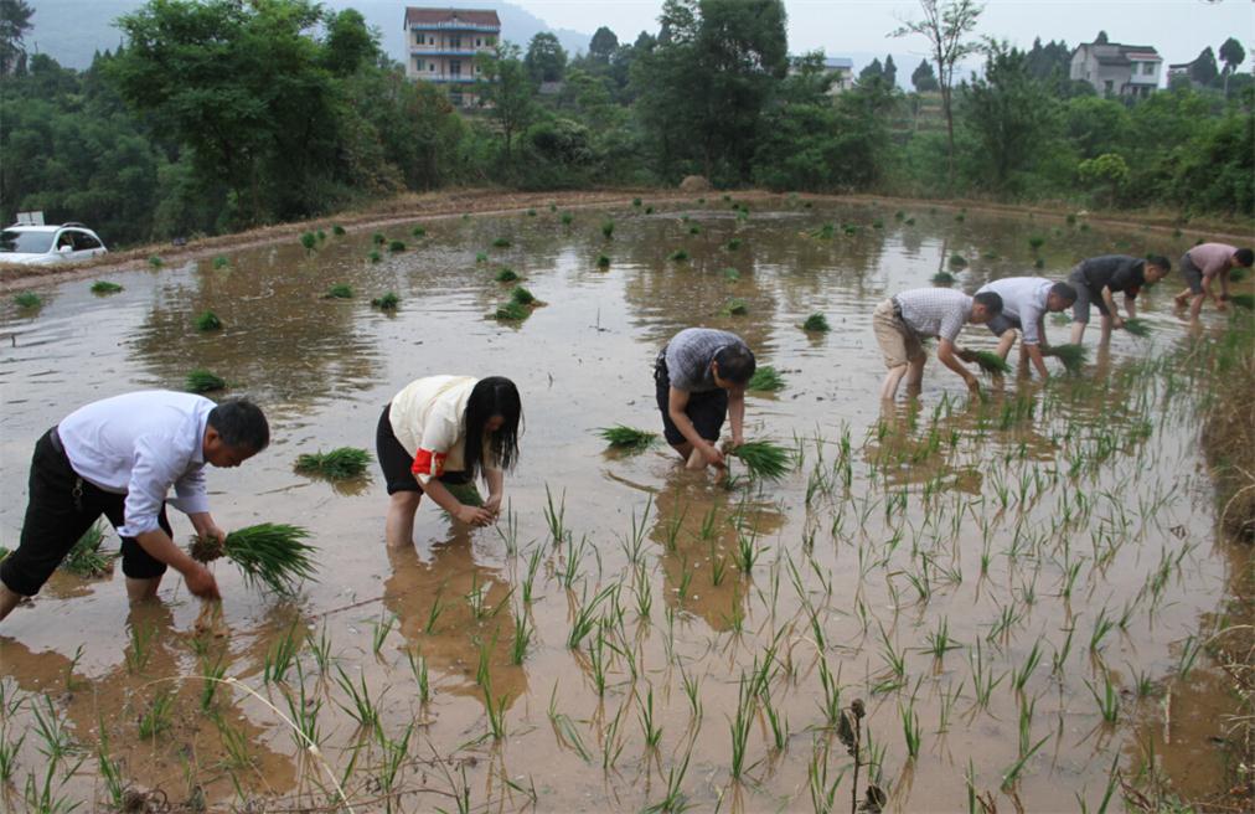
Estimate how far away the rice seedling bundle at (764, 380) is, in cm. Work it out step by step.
Edge pixels: (748, 386), (784, 386)
Physical size ≈ 27.1 cm
Size in the image = 784 − 748 = 36 px
Focal length ≈ 980 px
Depth = focal length × physical size / size in the image = 980 × 27.1 / 36 = 737.7 cm
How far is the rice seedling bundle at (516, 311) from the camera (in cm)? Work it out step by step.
Edge pixels: (492, 314), (533, 310)
Physical size ≈ 41.6 cm
Size in the image = √((533 − 492)² + (314 − 310)²) = 41 px
Depth = focal length × physical size / size in the image = 980 × 41.6 / 41 = 994.3 cm
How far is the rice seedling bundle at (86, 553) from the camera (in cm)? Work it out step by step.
Edge pixels: (105, 524), (63, 570)
Physical size ≈ 26.4 cm
Size in the image = √((105 − 63)² + (570 − 524)²) = 62 px
Depth = focal length × physical size / size in the image = 980 × 26.4 / 62 = 417.3 cm
